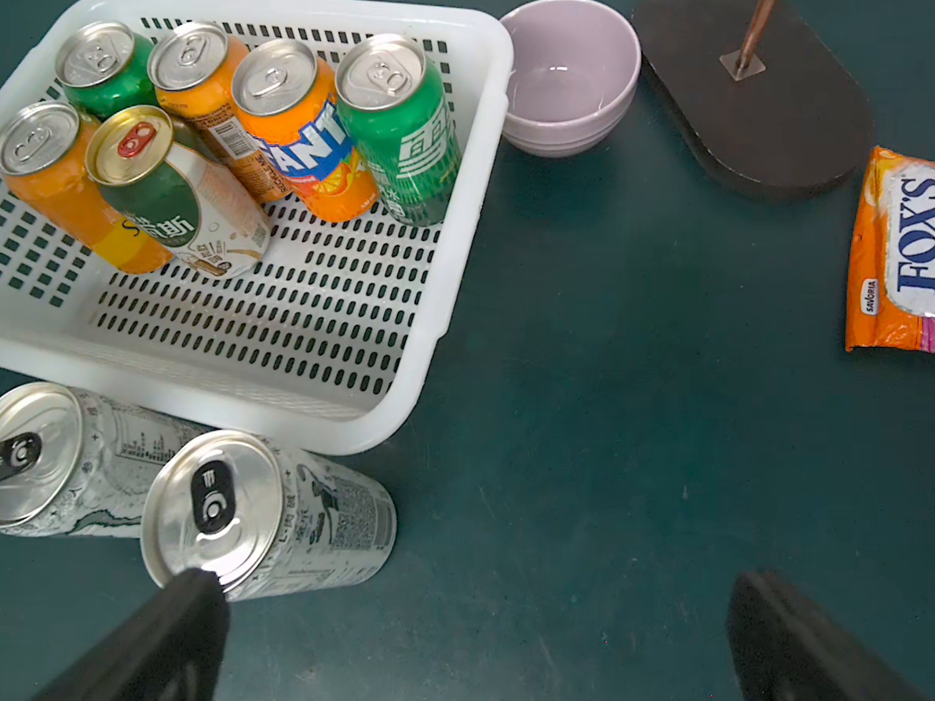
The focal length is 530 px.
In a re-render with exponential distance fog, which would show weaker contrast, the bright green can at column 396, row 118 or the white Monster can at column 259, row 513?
the bright green can
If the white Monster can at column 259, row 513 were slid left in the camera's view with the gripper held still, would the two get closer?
no
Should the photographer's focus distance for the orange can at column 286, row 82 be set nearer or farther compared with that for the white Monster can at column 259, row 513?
farther
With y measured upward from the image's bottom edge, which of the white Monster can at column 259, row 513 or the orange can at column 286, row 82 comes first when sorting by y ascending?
the white Monster can
